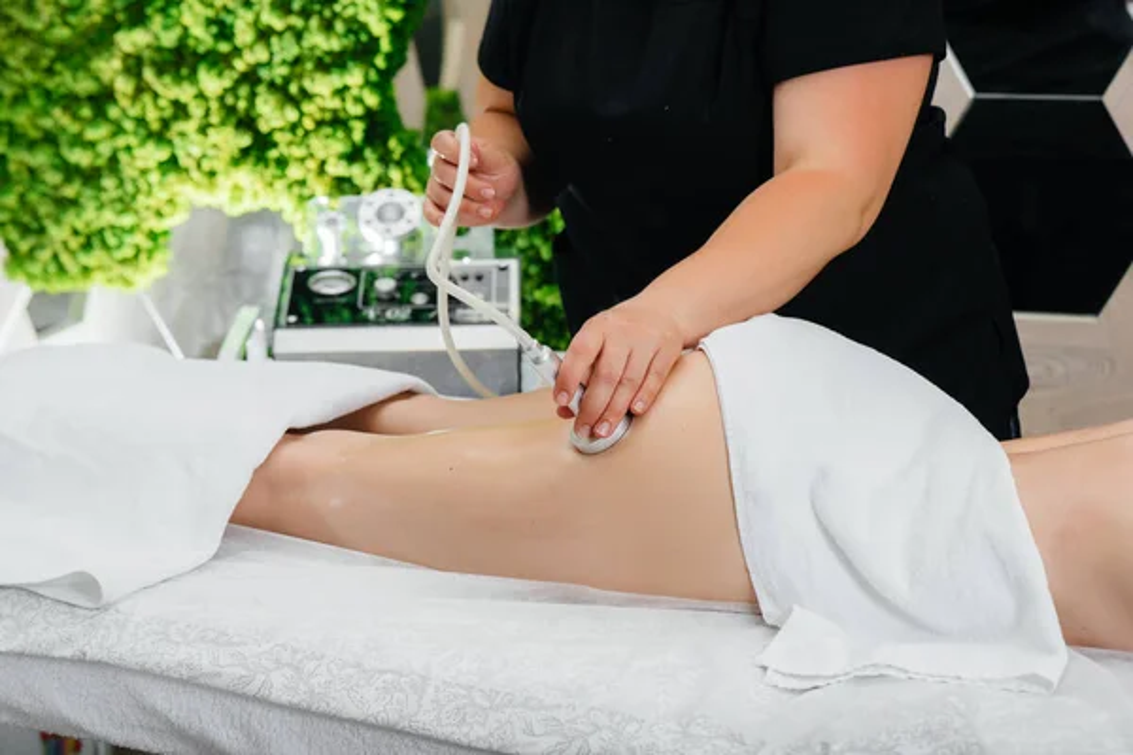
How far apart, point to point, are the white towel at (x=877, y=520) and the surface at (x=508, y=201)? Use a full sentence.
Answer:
A string stretched from the white towel at (x=877, y=520) to the surface at (x=508, y=201) would measure 0.81m.
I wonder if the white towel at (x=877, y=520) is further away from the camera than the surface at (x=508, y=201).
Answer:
No.
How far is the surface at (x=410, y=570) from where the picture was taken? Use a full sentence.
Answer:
The range from the camera to the surface at (x=410, y=570) is 2.33m.
